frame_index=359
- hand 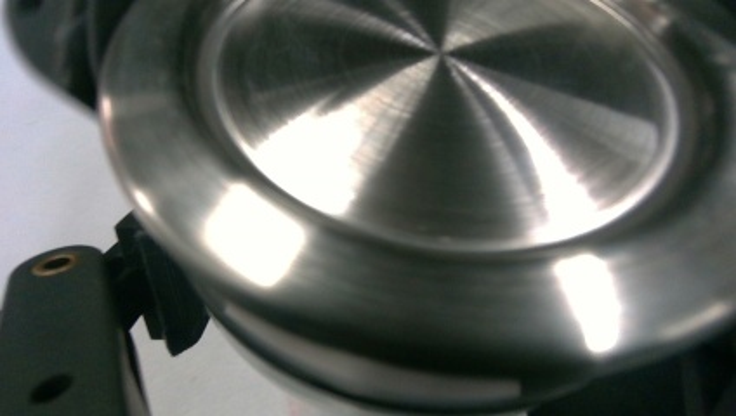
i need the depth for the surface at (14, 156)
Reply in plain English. 9.4 inches from the camera.
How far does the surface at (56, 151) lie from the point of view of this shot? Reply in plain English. Close to 9.8 inches.
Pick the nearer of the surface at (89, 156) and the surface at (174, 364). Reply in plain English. I'd say the surface at (174, 364).
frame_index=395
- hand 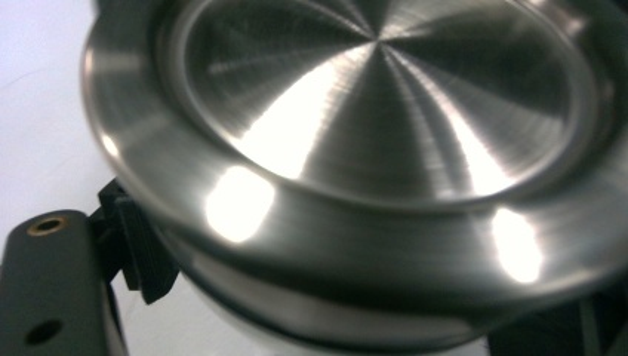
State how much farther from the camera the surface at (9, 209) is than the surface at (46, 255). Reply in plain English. 5.2 inches.
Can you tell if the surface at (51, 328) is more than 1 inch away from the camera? yes
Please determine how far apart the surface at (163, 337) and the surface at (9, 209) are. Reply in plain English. Straight line: 5.2 inches.
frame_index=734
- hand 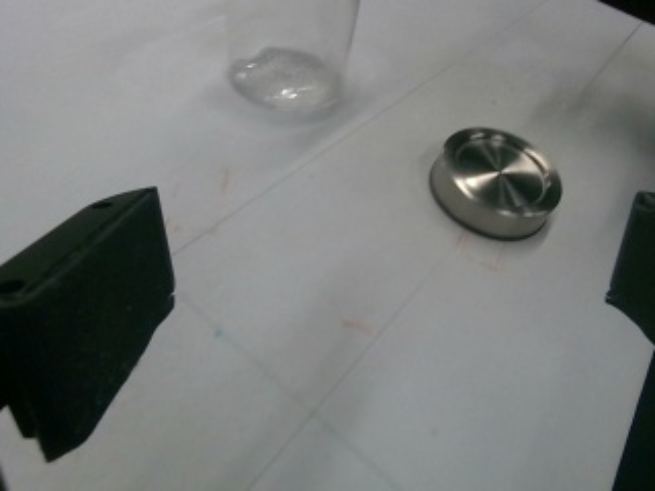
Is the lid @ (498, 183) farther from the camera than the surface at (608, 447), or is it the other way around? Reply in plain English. The farther one is the lid @ (498, 183).
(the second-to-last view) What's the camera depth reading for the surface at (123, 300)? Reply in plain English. I'd estimate 7.0 inches.
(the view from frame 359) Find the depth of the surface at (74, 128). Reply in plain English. 10.4 inches.
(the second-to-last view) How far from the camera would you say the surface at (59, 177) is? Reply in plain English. Roughly 8.6 inches from the viewpoint.
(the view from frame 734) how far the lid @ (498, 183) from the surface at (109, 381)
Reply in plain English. Best guess: 8.5 inches.
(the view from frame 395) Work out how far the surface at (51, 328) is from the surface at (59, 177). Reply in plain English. Estimated: 8.2 inches.
